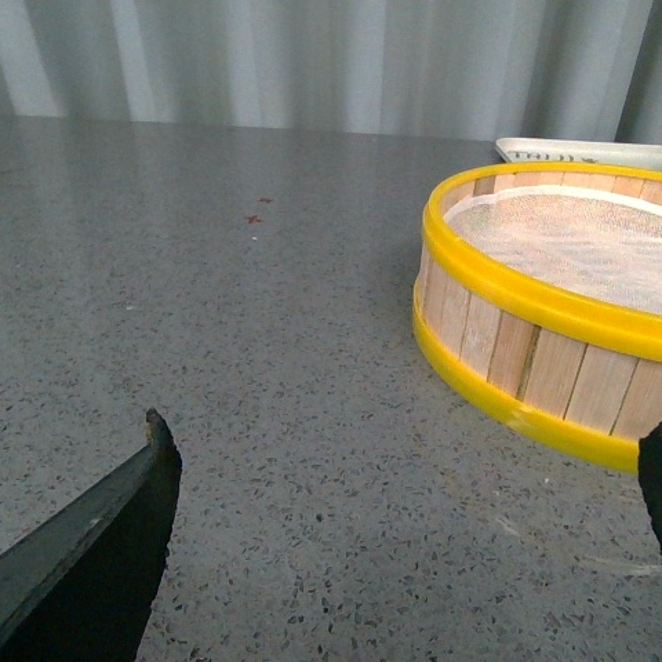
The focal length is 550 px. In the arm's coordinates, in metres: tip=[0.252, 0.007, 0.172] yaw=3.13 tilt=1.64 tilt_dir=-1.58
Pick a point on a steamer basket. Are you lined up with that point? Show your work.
Steamer basket: at (581, 373)
Spot straight below the gripper: below the picture
Error right in the picture ~ 0.077 m
Error up in the picture ~ 0.096 m
Picture right, in the arm's axes = (cos(yaw), sin(yaw)) = (cos(3.13), sin(3.13)) = (-1.000, 0.012)
Picture up, in the arm's axes = (-sin(yaw), cos(yaw)) = (-0.012, -1.000)
Move = error right * picture right + error up * picture up = 0.077 * (-1.000, 0.012) + 0.096 * (-0.012, -1.000) = (-0.078, -0.095) m
Goal = tip + move = (0.252, 0.007) + (-0.078, -0.095) = (0.174, -0.088) m
Length of the move = sqrt((-0.078)**2 + (-0.095)**2) = 0.123 m
Lined up (within 0.02 m)? 0.123 >= 0.02, so no
